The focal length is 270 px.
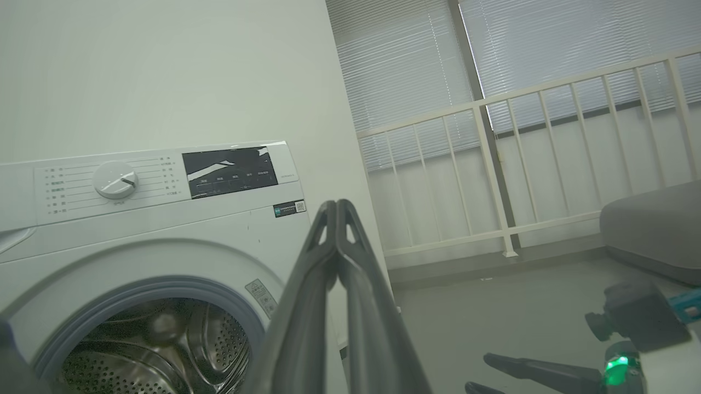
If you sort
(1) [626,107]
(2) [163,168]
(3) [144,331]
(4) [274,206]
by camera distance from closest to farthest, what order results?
1. (2) [163,168]
2. (4) [274,206]
3. (3) [144,331]
4. (1) [626,107]

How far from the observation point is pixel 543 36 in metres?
1.718

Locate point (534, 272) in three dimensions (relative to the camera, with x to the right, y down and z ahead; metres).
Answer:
(1.057, 0.468, 1.489)

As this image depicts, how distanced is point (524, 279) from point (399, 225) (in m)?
0.860

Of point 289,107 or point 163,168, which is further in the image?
point 289,107

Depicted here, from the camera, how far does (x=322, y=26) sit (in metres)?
1.324

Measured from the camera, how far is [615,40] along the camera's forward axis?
1.601 m

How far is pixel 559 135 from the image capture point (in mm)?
1758

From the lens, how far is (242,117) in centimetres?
104.2

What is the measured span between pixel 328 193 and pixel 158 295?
0.870m

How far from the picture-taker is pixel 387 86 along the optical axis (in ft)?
6.638

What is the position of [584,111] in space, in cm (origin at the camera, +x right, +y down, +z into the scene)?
(155.0, -51.2, 169.9)

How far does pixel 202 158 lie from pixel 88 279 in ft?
0.790

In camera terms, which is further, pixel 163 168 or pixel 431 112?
pixel 431 112

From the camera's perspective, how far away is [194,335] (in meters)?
0.748

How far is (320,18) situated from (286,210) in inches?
46.29

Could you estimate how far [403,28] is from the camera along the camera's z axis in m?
1.949
